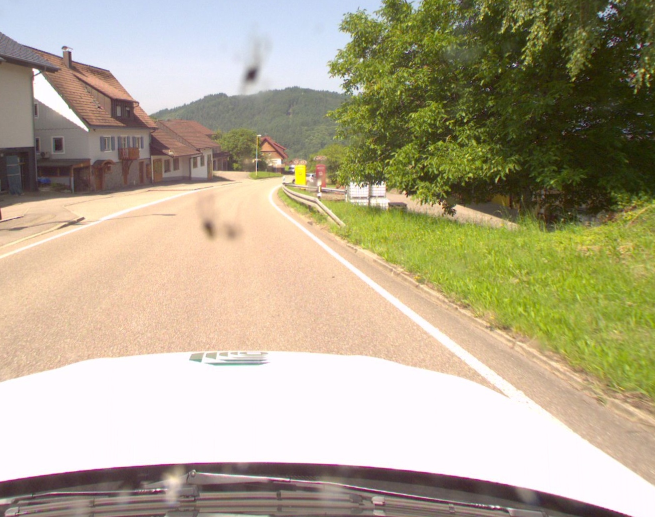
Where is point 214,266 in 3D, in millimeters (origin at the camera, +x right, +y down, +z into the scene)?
(-1836, 137, 7719)

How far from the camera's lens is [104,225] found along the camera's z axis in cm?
1280

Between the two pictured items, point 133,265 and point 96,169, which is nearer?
point 133,265

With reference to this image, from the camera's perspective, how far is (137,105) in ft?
157

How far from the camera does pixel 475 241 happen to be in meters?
8.32

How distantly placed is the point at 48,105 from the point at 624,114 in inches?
1475

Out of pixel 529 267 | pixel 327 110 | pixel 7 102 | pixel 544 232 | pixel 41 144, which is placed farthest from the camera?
pixel 41 144

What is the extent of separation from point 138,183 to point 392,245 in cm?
4329

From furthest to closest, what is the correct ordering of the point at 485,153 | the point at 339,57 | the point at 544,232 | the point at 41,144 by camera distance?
the point at 41,144, the point at 339,57, the point at 485,153, the point at 544,232

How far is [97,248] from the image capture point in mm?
8927

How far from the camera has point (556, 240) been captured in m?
8.07

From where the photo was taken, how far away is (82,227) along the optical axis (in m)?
12.1

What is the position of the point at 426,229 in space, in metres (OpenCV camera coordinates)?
(1.80, -0.60, 10.15)

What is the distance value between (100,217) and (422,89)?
1073cm

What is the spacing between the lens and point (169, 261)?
7878 mm

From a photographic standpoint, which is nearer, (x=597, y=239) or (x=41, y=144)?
(x=597, y=239)

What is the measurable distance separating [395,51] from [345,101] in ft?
7.86

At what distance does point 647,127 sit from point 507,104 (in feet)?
10.6

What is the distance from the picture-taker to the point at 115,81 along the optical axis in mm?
47493

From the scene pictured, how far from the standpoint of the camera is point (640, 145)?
1455 centimetres

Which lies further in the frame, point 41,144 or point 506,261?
point 41,144

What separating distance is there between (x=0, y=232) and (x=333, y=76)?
10244 mm

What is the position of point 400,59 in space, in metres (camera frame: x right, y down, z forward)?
(2.16, -5.94, 14.68)
